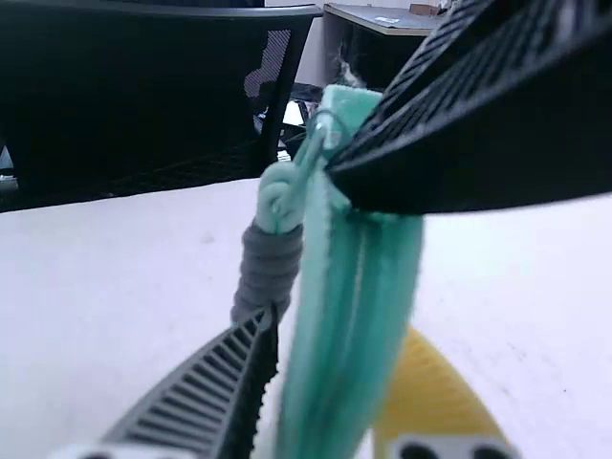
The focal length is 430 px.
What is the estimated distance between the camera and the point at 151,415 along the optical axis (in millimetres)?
87

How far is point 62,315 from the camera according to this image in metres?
0.334

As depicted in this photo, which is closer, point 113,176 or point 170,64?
point 170,64

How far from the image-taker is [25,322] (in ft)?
1.068

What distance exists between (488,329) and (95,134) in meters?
0.588

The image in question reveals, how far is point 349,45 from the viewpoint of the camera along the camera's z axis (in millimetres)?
2115

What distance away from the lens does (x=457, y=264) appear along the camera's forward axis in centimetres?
43.1

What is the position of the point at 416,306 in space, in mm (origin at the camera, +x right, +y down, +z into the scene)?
(95, 67, 378)

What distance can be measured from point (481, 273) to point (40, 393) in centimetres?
37.7

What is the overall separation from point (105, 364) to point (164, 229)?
163mm

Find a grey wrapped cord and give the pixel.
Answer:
[267,269]

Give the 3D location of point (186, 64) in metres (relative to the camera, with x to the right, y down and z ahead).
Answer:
(-0.170, -0.233, 0.612)

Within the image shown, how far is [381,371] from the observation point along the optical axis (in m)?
0.123

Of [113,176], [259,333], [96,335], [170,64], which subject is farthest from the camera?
[113,176]

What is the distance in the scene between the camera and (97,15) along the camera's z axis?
499 millimetres

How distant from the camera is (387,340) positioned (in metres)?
0.124

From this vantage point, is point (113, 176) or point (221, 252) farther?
point (113, 176)

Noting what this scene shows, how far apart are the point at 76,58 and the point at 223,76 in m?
0.202
